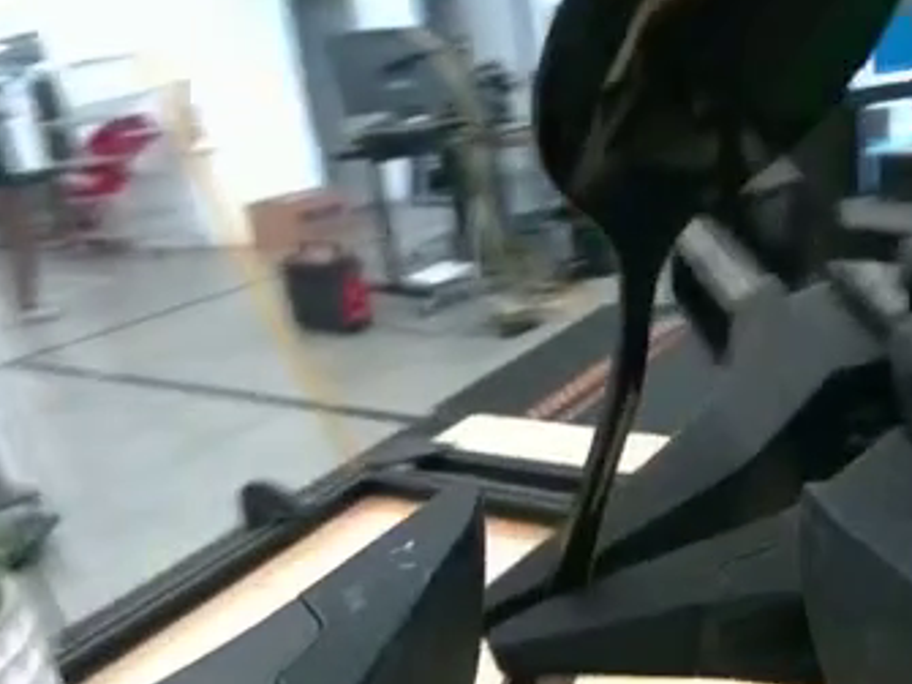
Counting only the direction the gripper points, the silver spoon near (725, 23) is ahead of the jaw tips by 3 cm.
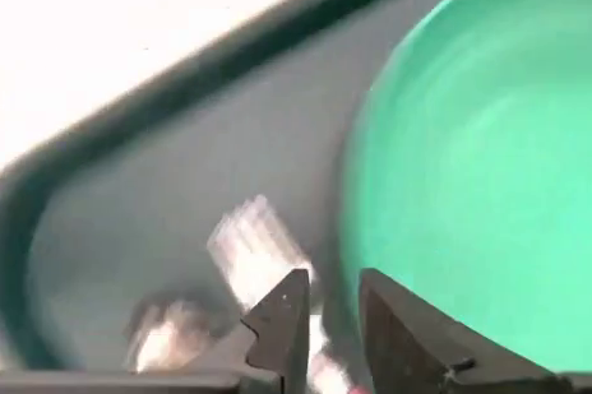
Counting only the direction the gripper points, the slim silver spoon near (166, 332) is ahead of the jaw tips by 7 cm.
